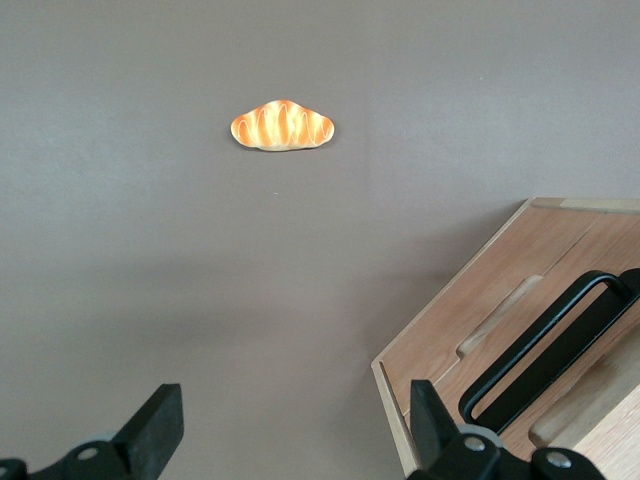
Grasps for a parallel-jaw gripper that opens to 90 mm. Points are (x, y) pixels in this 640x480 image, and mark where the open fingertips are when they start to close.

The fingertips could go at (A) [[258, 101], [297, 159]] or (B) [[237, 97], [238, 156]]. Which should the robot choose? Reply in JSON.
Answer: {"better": "A", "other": "slips"}

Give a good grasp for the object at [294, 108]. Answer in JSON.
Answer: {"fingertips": [[283, 158], [284, 94]]}

